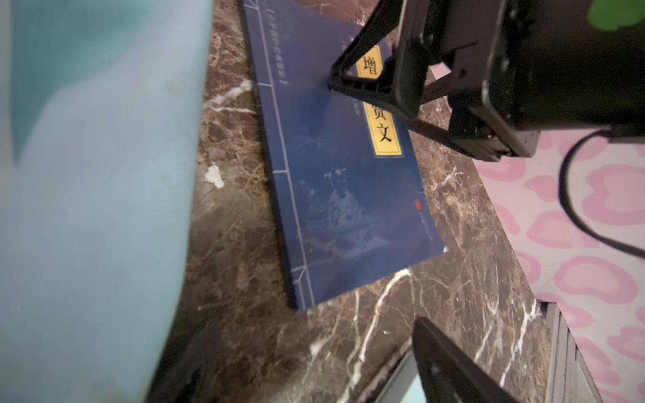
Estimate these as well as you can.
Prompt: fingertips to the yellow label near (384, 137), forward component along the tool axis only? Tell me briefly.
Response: Close to 12.1 centimetres.

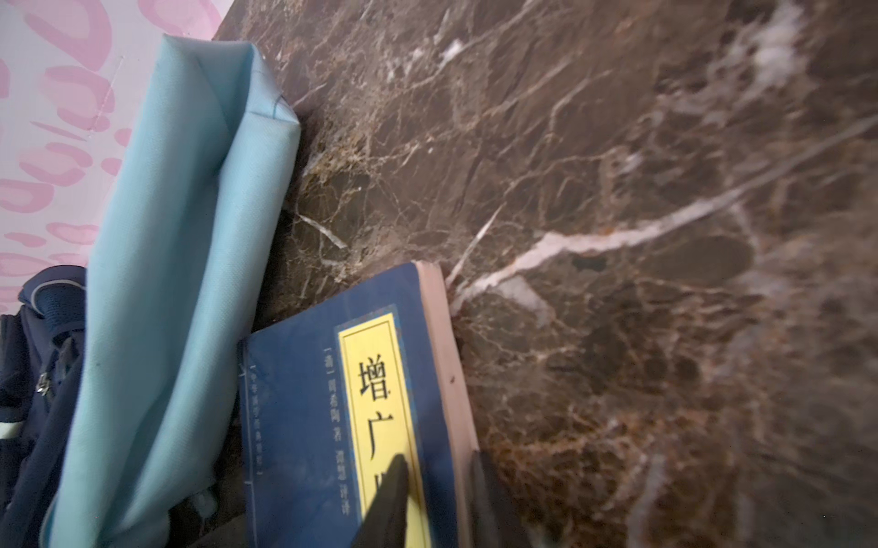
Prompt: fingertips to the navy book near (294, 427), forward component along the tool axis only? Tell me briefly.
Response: Close to 2.6 centimetres.

